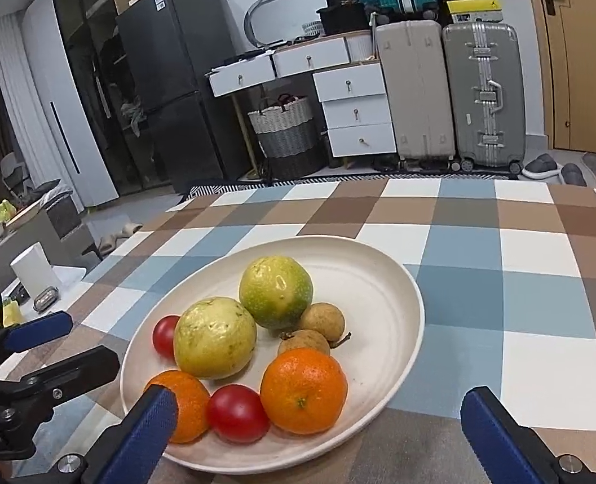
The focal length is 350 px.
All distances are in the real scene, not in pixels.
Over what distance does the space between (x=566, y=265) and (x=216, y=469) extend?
11.01 inches

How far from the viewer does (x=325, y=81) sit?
5.531 feet

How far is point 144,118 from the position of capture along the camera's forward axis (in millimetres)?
2364

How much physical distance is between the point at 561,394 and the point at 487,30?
5.344 feet

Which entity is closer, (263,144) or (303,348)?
(303,348)

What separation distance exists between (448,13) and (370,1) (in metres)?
0.384

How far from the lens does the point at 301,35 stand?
1.912 m

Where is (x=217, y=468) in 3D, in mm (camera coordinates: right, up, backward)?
(-38, -98, -126)

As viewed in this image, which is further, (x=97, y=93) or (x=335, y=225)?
(x=97, y=93)

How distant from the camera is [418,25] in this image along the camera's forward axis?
1.312 metres

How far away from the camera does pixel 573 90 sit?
1430 mm

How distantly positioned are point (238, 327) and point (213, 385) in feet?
0.155

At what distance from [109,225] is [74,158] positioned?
3.491 feet

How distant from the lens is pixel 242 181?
2.301 m

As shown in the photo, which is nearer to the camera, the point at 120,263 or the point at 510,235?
the point at 510,235

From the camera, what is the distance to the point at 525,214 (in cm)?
28.9

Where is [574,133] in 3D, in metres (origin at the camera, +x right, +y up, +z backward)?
(1.669, 0.762, -1.559)

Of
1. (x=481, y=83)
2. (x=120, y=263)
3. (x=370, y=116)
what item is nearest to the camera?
(x=120, y=263)

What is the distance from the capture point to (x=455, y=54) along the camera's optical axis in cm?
130.5

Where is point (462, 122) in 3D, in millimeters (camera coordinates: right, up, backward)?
(772, 604, -1469)

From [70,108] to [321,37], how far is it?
244.9 centimetres

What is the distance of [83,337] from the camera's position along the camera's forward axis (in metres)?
0.310

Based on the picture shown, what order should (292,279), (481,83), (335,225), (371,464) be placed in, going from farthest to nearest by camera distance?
(481,83)
(335,225)
(292,279)
(371,464)
